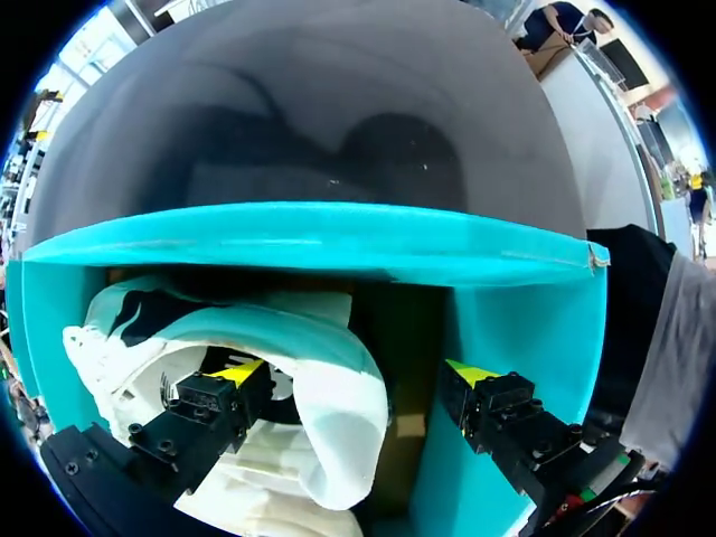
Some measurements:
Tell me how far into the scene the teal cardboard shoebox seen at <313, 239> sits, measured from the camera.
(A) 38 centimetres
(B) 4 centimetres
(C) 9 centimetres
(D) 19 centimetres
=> (B) 4 centimetres
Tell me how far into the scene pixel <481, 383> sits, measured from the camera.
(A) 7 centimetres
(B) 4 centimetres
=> (A) 7 centimetres
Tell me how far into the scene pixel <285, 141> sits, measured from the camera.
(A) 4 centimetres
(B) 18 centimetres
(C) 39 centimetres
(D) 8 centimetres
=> (B) 18 centimetres
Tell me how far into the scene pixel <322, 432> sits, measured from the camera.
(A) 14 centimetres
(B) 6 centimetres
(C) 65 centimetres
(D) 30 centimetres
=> (B) 6 centimetres
